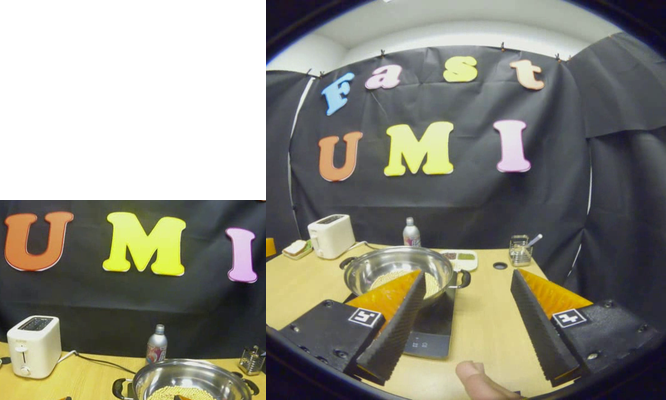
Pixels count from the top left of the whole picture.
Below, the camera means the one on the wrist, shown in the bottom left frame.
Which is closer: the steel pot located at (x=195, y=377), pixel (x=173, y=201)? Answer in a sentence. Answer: The steel pot located at (x=195, y=377) is the nearer one.
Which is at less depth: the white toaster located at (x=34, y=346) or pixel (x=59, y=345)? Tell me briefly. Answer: The white toaster located at (x=34, y=346), it seems.
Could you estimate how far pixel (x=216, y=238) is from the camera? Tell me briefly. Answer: Close to 79.9 centimeters.
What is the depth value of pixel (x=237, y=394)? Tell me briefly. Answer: Looks like 34.7 centimeters.
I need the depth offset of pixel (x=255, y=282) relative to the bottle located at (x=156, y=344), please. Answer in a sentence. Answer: I'd say 24.4 centimeters.
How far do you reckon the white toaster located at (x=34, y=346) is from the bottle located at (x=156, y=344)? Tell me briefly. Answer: Somewhere around 34.3 centimeters.
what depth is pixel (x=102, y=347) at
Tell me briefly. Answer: 81.4 centimeters, roughly.
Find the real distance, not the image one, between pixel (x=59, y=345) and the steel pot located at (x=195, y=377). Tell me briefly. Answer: Straight line: 46.4 centimeters.
